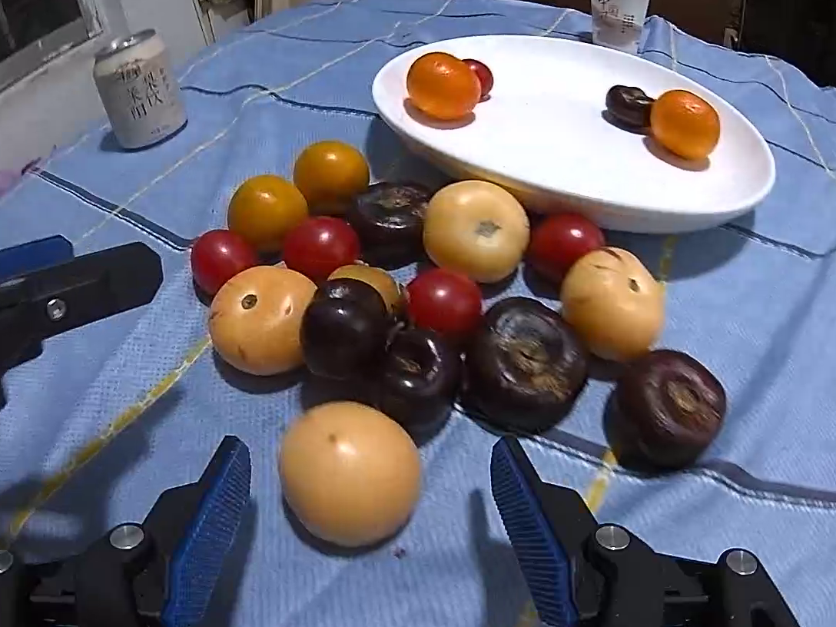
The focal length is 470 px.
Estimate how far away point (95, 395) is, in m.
0.174
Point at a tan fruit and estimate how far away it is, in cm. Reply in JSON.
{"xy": [349, 472], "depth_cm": 11.4}
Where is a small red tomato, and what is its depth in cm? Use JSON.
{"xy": [481, 74], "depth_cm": 27.9}
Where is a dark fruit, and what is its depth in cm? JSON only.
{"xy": [628, 107], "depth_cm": 25.5}
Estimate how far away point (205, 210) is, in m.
0.253
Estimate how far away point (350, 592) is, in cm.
12.0
